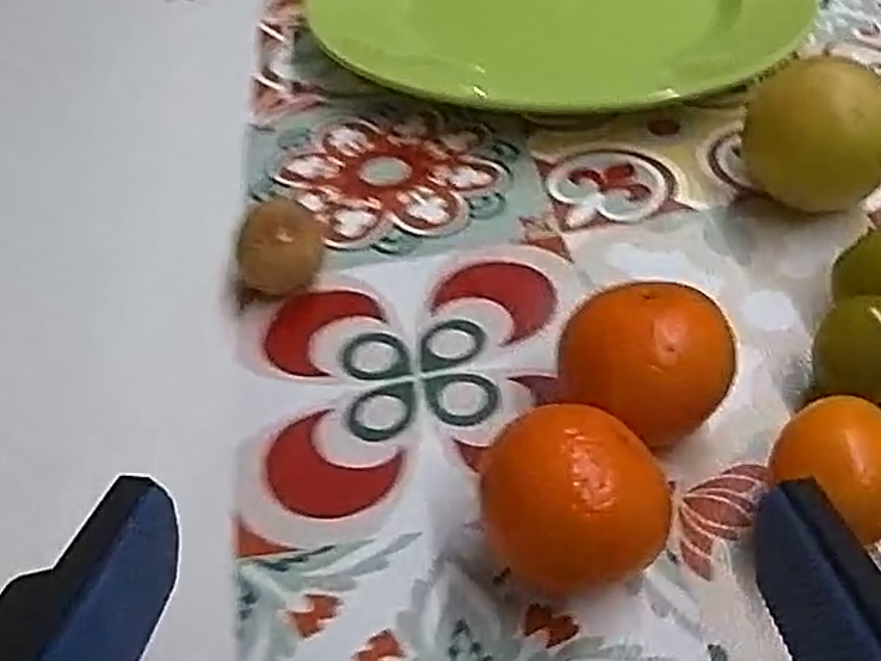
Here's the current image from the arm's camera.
8 centimetres of clearance, enough for the orange fruit at pixel (571, 486)? True or false? true
I want to know how far the small round orange tangerine at pixel (836, 442) is from the camera. Measure in cm. 16.6 centimetres
